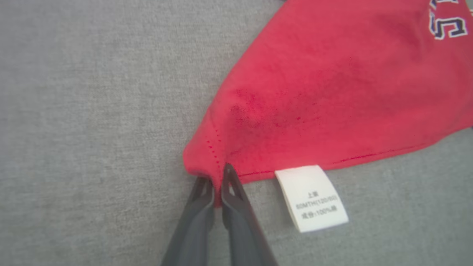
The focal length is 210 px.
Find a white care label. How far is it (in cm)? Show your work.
Pixel: (315, 205)
Opposite edges: (300, 167), (323, 228)
Span in the image = √((323 - 300)² + (228 - 167)²) = 65 px
Physical span ≈ 3.1 cm
Depth = focal length · physical span / span in the image = 210 · 3.1 / 65 = 10.0 cm
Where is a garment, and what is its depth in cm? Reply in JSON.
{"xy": [356, 82], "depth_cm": 12.2}
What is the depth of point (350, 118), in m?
0.125
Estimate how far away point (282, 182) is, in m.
0.104
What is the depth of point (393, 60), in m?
0.130
